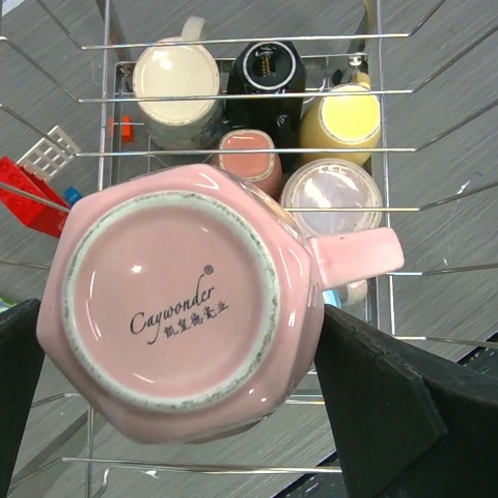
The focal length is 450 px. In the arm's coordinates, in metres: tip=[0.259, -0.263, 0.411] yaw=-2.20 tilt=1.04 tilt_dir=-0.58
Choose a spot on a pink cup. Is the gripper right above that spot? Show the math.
Pink cup: pixel (177, 327)
Where the gripper would land: (178, 305)
Offset right in the picture ≈ 0.004 m
Offset up in the picture ≈ -0.007 m
Picture right, in the arm's axes = (cos(yaw), sin(yaw)) = (cos(-2.20), sin(-2.20)) = (-0.589, -0.808)
Picture up, in the arm's axes = (-sin(yaw), cos(yaw)) = (0.808, -0.589)
Move = offset right × picture right + offset up × picture up = 0.004 × (-0.589, -0.808) + (-0.007) × (0.808, -0.589) = (-0.008, 0.001) m
Target = tip + move = (0.259, -0.263) + (-0.008, 0.001) = (0.251, -0.262) m
Length of the move = √((-0.008)² + 0.001²) = 0.008 m
Lined up (within 0.02 m)? 0.008 < 0.02, so yes
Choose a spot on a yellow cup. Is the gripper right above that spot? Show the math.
Yellow cup: pixel (342, 116)
Where the gripper would land: (178, 305)
Offset right in the picture ≈ 0.126 m
Offset up in the picture ≈ 0.177 m
Picture right, in the arm's axes = (cos(yaw), sin(yaw)) = (cos(-2.20), sin(-2.20)) = (-0.589, -0.808)
Picture up, in the arm's axes = (-sin(yaw), cos(yaw)) = (0.808, -0.589)
Move = offset right × picture right + offset up × picture up = 0.126 × (-0.589, -0.808) + 0.177 × (0.808, -0.589) = (0.069, -0.206) m
Target = tip + move = (0.259, -0.263) + (0.069, -0.206) = (0.328, -0.469) m
Length of the move = √(0.069² + (-0.206)²) = 0.217 m
Lined up (within 0.02 m)? 0.217 ≥ 0.02, so no
